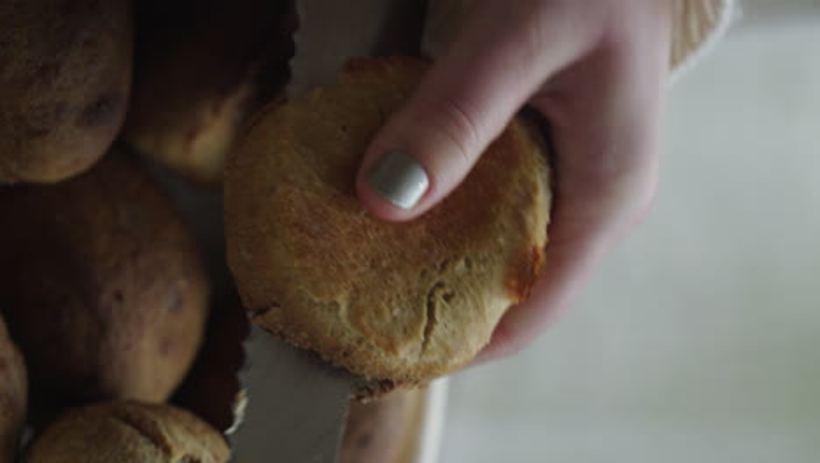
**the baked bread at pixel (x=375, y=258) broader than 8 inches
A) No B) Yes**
A) No

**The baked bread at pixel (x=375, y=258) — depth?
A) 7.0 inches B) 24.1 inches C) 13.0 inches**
C) 13.0 inches

